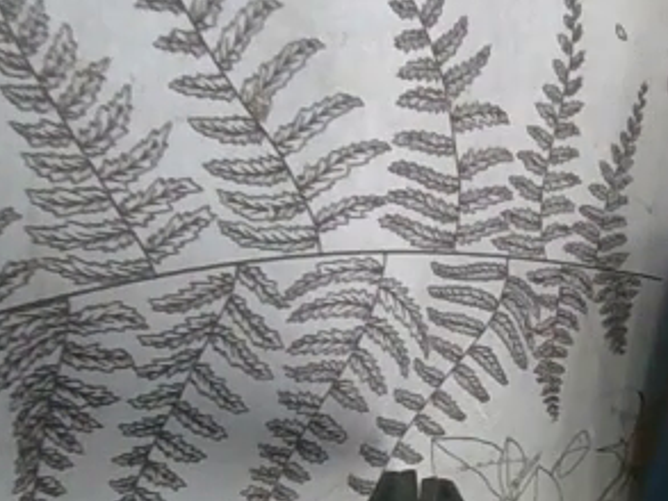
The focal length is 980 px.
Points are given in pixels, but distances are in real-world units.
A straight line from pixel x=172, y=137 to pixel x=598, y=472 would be 10.8 centimetres long.
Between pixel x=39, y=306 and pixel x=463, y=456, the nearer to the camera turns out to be pixel x=39, y=306.
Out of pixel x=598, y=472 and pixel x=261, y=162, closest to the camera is pixel x=261, y=162.
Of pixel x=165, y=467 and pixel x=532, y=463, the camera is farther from pixel x=532, y=463.
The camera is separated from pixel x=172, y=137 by 12.6 centimetres.
